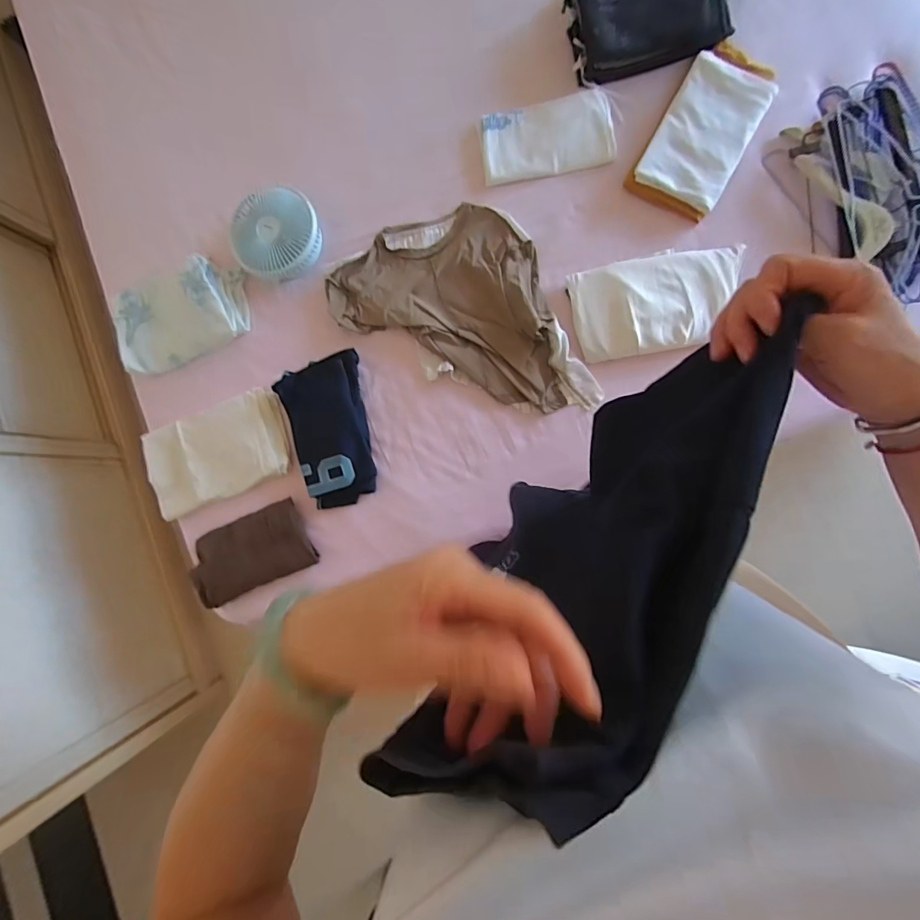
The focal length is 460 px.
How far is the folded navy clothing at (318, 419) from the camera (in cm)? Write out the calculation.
Edge pixels: (309, 364), (356, 502)
True size ≈ 29.0 cm
Size in pixels = √((356 - 309)² + (502 - 364)²) = 146 px
Depth = focal length × true size / size in pixels = 460 × 29.0 / 146 = 91.4 cm
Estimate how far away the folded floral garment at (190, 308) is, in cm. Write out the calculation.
Edge pixels: (118, 347), (244, 283)
True size ≈ 29.6 cm
Size in pixels = √((244 - 118)² + (347 - 283)²) = 141 px
Depth = focal length × true size / size in pixels = 460 × 29.6 / 141 = 96.6 cm
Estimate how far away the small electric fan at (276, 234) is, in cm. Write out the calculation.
Edge pixels: (276, 186), (276, 282)
True size ≈ 19.1 cm
Size in pixels = 282 - 186 = 96 px
Depth = focal length × true size / size in pixels = 460 × 19.1 / 96 = 91.5 cm
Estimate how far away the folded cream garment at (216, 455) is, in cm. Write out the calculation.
Edge pixels: (148, 479), (287, 423)
True size ≈ 30.9 cm
Size in pixels = √((287 - 148)² + (479 - 423)²) = 150 px
Depth = focal length × true size / size in pixels = 460 × 30.9 / 150 = 94.8 cm
